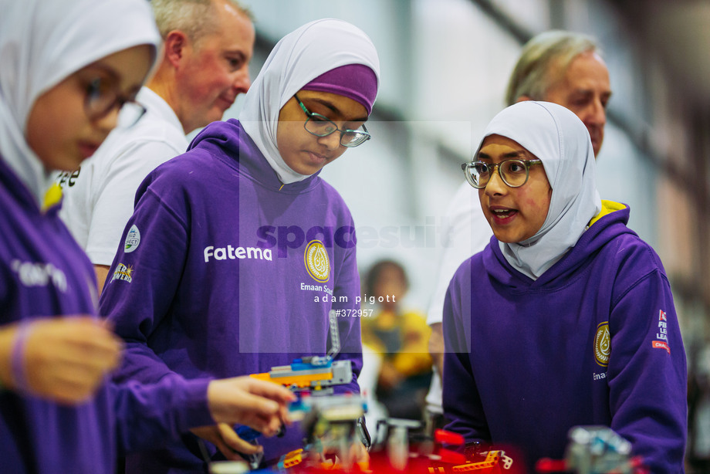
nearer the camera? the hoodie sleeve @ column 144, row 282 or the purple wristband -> purple wristband
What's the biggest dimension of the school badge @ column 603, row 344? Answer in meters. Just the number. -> 0.07
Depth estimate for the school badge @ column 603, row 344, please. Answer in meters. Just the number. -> 1.87
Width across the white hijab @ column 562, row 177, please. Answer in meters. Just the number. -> 0.22
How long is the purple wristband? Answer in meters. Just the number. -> 0.08
